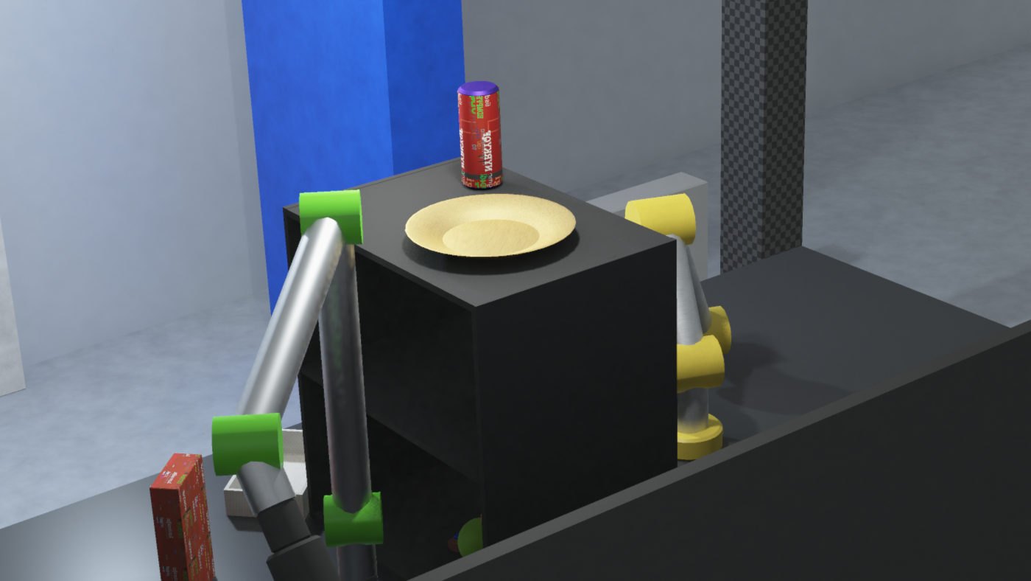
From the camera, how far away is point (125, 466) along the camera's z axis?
4.29m

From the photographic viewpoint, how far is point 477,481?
7.580 ft

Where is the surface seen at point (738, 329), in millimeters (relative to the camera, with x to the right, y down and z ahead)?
(365, 65, 3214)

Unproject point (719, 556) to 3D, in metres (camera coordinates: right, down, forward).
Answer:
(0.202, 0.263, 1.943)

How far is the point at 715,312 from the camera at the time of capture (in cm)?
298.7

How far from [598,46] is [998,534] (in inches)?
141.24

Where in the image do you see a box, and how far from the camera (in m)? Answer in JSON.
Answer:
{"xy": [183, 520], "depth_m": 2.438}

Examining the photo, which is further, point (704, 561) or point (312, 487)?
point (312, 487)

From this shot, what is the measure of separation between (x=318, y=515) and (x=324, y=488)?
0.04 m

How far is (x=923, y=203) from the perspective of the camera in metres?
5.57

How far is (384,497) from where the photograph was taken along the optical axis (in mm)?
2726

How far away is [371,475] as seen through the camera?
2.74 m

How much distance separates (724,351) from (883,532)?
91.6 centimetres

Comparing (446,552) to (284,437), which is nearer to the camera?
(446,552)

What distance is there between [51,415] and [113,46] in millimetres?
889

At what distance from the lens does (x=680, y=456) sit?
2805 mm

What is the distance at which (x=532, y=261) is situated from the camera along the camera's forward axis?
91.57 inches

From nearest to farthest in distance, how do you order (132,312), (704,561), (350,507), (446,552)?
(704,561) < (350,507) < (446,552) < (132,312)
